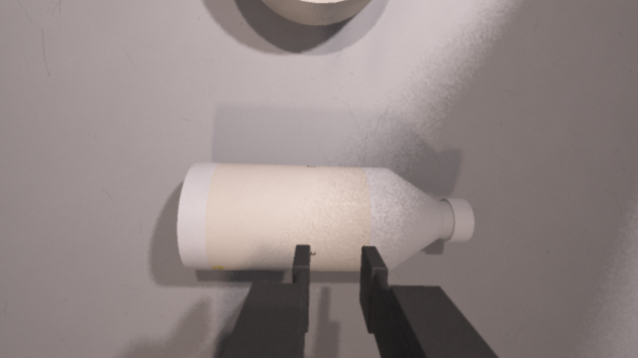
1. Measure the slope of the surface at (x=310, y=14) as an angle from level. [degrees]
90 deg
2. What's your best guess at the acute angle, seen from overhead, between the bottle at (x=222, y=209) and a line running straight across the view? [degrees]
3 deg
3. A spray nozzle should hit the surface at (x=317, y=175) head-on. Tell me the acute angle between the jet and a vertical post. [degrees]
67 deg
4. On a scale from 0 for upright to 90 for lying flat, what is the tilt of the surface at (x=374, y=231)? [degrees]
84 deg
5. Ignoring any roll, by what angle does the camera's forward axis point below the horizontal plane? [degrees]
77 deg
